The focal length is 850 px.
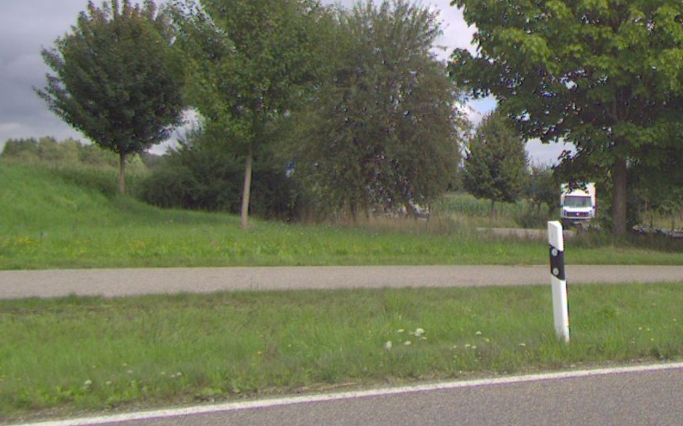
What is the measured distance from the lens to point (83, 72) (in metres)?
28.0

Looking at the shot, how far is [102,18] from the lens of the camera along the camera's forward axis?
2863 centimetres

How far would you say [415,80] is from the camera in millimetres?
29221

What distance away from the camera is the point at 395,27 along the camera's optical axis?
30538 millimetres

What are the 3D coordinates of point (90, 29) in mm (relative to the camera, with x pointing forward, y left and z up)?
(29255, 8303, 5924)

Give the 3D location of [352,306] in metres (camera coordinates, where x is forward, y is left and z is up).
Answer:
(8.82, -0.13, -0.93)

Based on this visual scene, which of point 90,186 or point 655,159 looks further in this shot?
point 90,186

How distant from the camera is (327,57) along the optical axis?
22102mm

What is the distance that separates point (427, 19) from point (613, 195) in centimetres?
1438

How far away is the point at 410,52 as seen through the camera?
29.4 metres

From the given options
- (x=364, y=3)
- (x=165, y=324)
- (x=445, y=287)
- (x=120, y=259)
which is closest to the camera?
(x=165, y=324)

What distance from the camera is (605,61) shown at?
15.5m

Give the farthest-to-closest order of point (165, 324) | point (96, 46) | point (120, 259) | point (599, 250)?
1. point (96, 46)
2. point (599, 250)
3. point (120, 259)
4. point (165, 324)

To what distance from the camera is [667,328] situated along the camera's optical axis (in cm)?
697

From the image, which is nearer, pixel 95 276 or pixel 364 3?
pixel 95 276

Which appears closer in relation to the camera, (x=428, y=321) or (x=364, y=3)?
(x=428, y=321)

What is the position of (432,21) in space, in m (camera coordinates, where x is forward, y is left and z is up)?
(29.92, -3.29, 6.58)

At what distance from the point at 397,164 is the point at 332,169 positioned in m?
2.37

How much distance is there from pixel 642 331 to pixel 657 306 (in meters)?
2.23

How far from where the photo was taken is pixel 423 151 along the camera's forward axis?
1139 inches

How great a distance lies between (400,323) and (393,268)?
360 centimetres

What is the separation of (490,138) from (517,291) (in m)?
43.6

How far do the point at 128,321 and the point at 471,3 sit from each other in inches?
454
